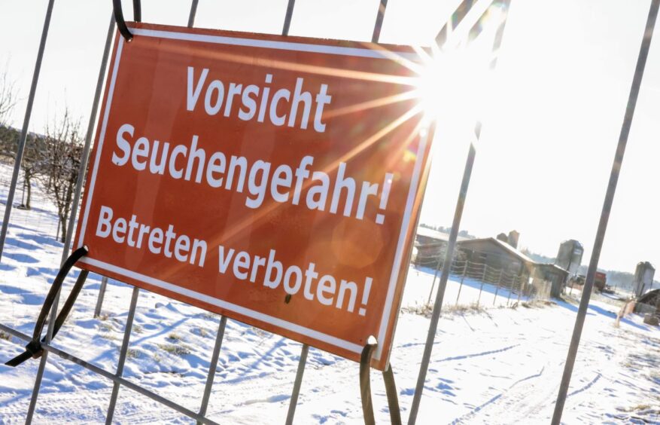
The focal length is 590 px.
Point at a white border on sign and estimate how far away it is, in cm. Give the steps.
Pixel: (223, 303)
Opposite edges: (120, 38), (385, 333)
Apparent span = sqrt((385 - 120)^2 + (333 - 38)^2) = 397 px
Actual span: about 36.9 cm
Distance from the camera = focal length * actual span / apparent span = 590 * 36.9 / 397 = 54.8 cm
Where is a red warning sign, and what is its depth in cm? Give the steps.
Pixel: (260, 181)
Opposite edges: (103, 114), (410, 241)
Apparent span = sqrt((410 - 103)^2 + (241 - 114)^2) = 332 px
Actual span: about 31.5 cm
Distance from the camera = focal length * actual span / apparent span = 590 * 31.5 / 332 = 56.0 cm
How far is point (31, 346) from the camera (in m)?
0.678
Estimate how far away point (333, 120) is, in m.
0.537
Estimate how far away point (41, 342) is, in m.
0.687
